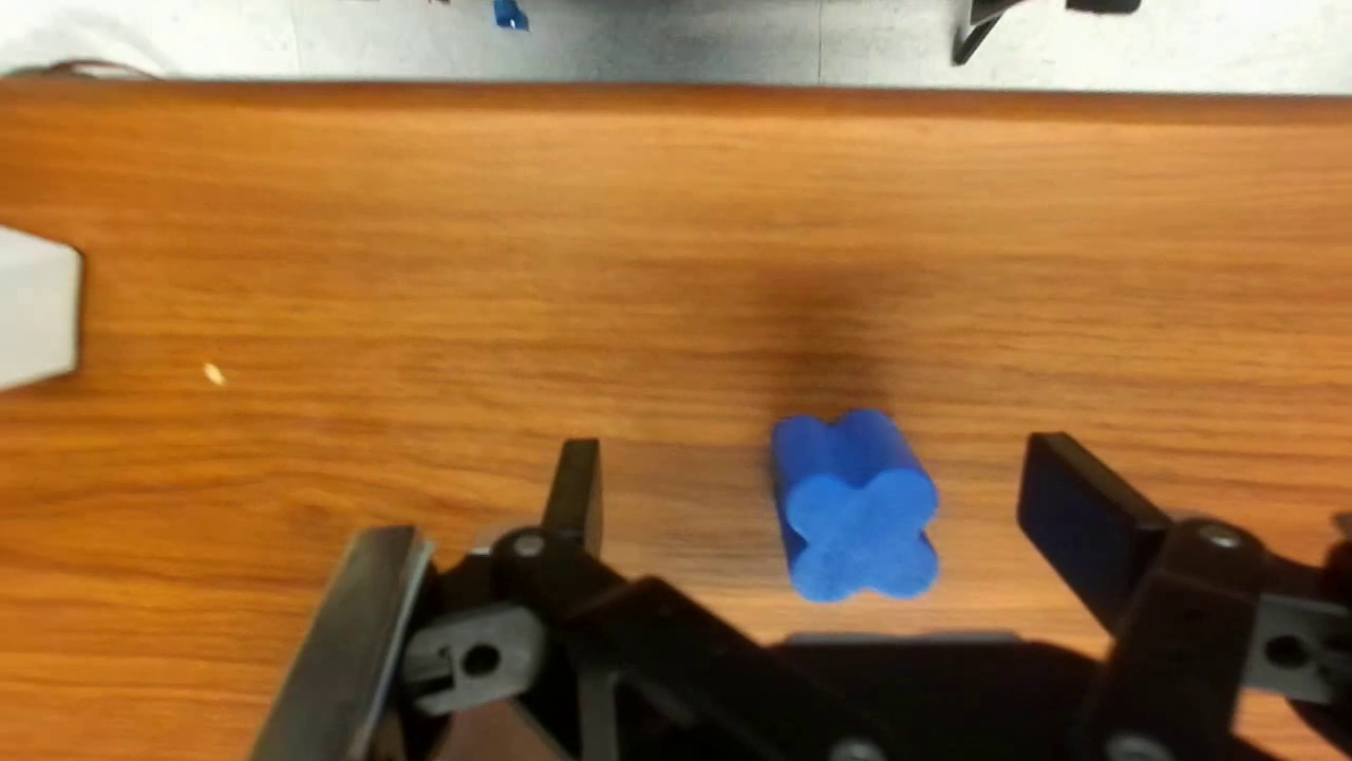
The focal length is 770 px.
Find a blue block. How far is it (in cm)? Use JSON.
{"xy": [857, 495], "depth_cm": 18.7}
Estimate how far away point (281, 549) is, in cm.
25.1
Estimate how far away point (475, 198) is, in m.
0.216
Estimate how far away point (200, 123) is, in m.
0.212
